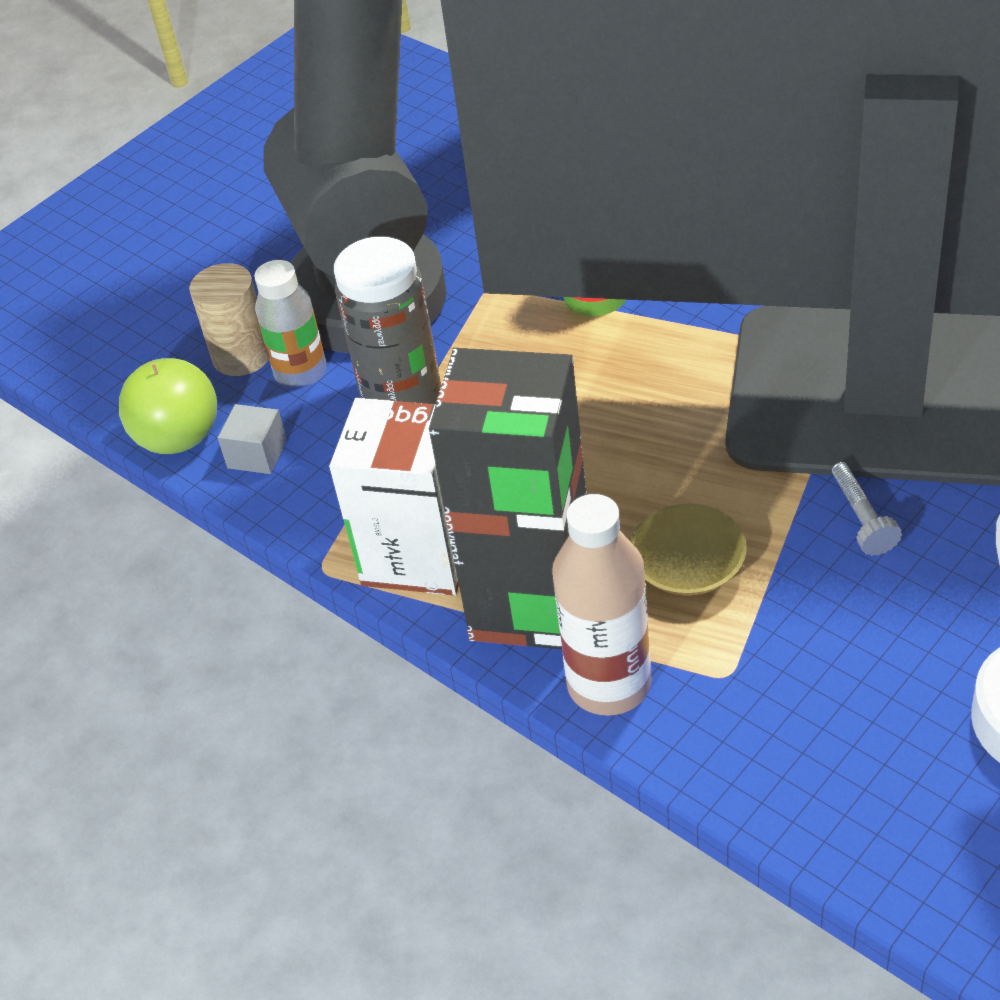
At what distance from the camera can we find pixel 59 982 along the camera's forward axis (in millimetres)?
1706

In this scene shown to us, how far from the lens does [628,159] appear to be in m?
1.118

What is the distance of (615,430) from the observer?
4.086 ft

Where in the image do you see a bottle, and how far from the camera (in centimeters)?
(288,326), 126.6 centimeters

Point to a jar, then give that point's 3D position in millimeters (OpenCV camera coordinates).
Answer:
[387,321], at (-80, -127, 1195)

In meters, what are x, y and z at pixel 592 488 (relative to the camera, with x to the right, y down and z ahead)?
(0.066, -0.008, 1.209)

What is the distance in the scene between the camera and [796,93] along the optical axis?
3.466 ft

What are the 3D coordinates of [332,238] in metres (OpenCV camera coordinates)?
(-0.124, -0.193, 1.247)

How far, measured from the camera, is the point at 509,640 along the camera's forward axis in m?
1.119

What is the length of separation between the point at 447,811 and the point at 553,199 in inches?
33.01

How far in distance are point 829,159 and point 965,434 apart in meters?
0.233

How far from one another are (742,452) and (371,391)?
277 millimetres

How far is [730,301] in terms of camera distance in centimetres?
119.5

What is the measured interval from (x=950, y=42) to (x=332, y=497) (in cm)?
52.6

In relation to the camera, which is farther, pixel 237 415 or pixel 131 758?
pixel 131 758

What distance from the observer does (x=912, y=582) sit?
3.686ft

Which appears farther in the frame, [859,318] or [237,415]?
[237,415]

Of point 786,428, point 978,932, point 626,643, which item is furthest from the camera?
point 786,428

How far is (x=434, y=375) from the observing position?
4.140 feet
